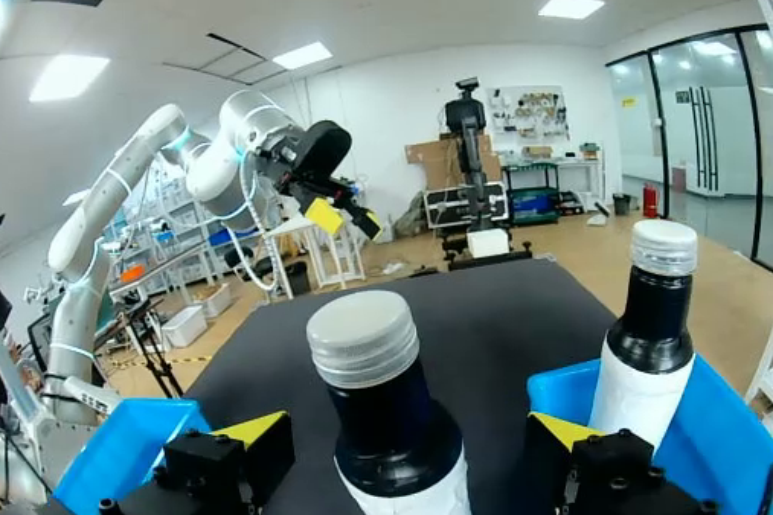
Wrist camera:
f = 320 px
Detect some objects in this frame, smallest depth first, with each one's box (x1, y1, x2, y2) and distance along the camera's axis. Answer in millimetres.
1. black and white bottle: [589, 219, 697, 449], 143 mm
2. white storage bin: [163, 305, 207, 347], 2311 mm
3. black trash can: [285, 261, 311, 296], 2716 mm
4. white storage bin: [203, 283, 232, 318], 2796 mm
5. red fire extinguisher: [643, 183, 659, 218], 3237 mm
6. black trash can: [613, 194, 631, 216], 3495 mm
7. cardboard box: [406, 136, 502, 190], 3569 mm

